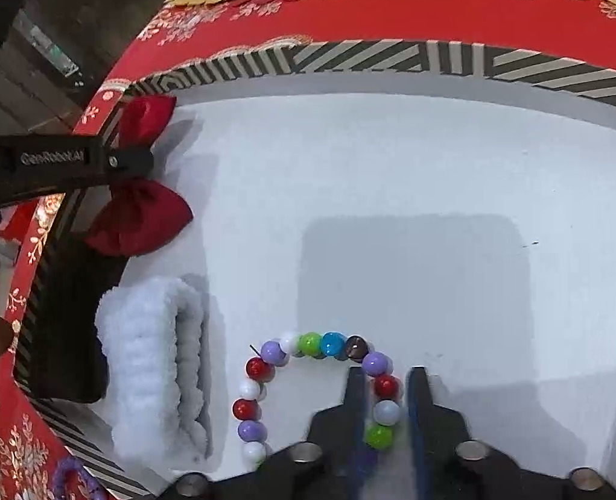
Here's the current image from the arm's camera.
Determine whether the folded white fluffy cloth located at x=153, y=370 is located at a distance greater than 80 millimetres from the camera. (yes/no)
Yes
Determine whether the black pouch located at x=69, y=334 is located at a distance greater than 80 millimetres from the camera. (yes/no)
Yes
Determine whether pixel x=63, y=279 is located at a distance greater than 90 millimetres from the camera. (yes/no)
Yes
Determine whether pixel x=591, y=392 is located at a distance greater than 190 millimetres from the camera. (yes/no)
No
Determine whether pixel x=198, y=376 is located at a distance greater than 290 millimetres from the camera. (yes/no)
No
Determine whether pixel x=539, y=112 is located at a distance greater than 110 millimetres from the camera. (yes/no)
Yes
